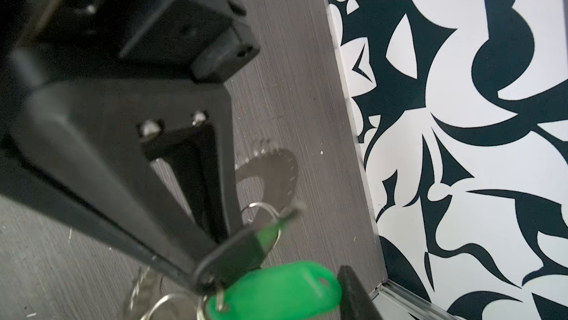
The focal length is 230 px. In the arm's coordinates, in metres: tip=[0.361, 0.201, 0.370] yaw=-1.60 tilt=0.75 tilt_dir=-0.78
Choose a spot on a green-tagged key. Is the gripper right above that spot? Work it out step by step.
Green-tagged key: pixel (278, 296)
Going straight down, the gripper lands at: (301, 278)
Gap right in the picture ≈ -0.013 m
Gap up in the picture ≈ 0.000 m
Picture right, in the arm's axes = (cos(yaw), sin(yaw)) = (cos(-1.60), sin(-1.60)) = (-0.029, -1.000)
Picture up, in the arm's axes = (-sin(yaw), cos(yaw)) = (1.000, -0.029)
Move = gap right × picture right + gap up × picture up = -0.013 × (-0.029, -1.000) + 0.000 × (1.000, -0.029) = (0.000, 0.013) m
Goal = tip + move = (0.361, 0.201) + (0.000, 0.013) = (0.361, 0.214) m
Distance to move = √(0.000² + 0.013²) = 0.013 m
Lined up (within 0.02 m)? 0.013 < 0.02, so yes
